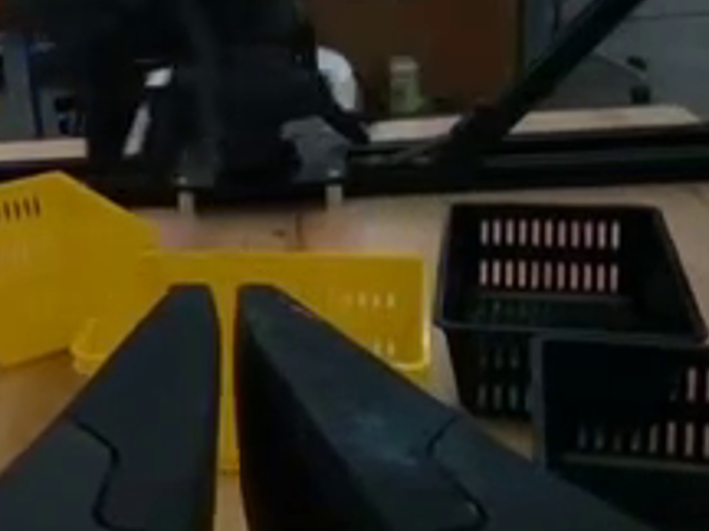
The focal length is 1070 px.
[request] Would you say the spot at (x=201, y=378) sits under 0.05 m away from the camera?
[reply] no
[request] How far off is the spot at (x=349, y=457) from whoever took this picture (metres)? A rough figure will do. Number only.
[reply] 0.07
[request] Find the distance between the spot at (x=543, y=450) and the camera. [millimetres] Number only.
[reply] 487
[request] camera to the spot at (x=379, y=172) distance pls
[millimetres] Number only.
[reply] 819
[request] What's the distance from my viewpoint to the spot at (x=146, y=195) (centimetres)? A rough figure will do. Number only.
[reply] 80
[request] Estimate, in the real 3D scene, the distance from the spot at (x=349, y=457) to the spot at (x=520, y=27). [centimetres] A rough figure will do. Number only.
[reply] 264
